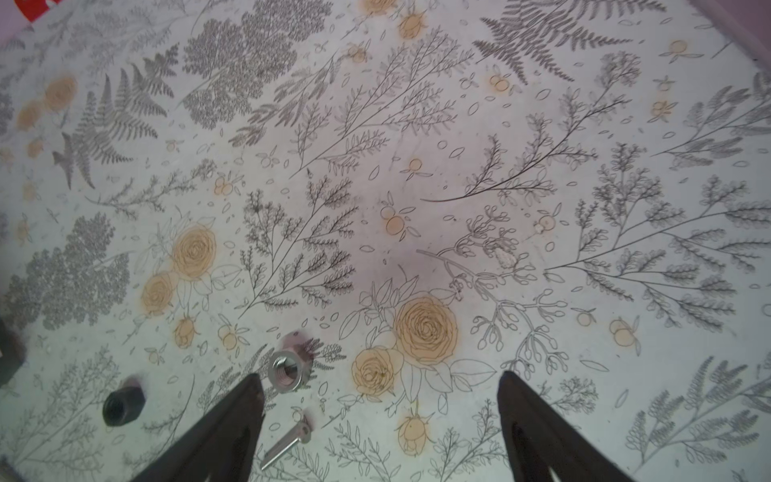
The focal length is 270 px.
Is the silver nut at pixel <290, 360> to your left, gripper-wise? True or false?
True

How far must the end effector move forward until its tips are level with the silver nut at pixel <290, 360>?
Around 6.4 centimetres

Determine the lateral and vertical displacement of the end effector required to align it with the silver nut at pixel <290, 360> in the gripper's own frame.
Left: 6.1 centimetres / down: 6.2 centimetres

